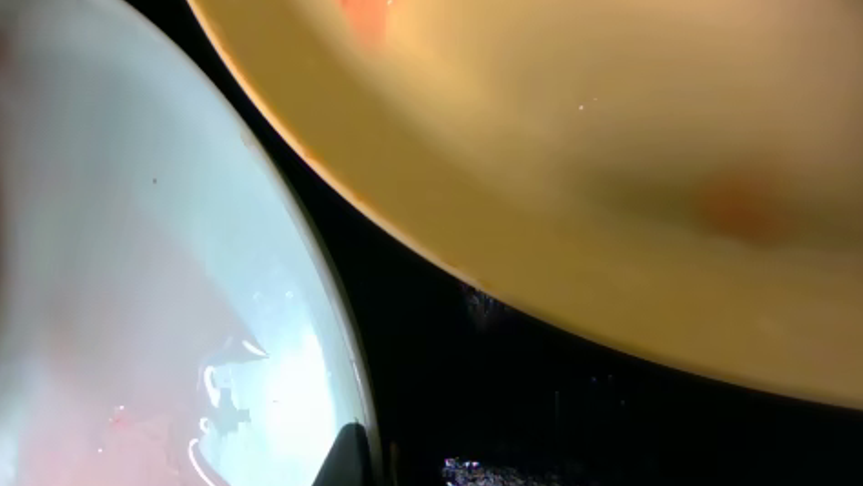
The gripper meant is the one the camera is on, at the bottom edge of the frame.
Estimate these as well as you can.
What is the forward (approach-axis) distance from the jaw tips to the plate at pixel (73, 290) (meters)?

0.032 meters

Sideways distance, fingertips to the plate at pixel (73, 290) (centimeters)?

Left 5.8 centimeters

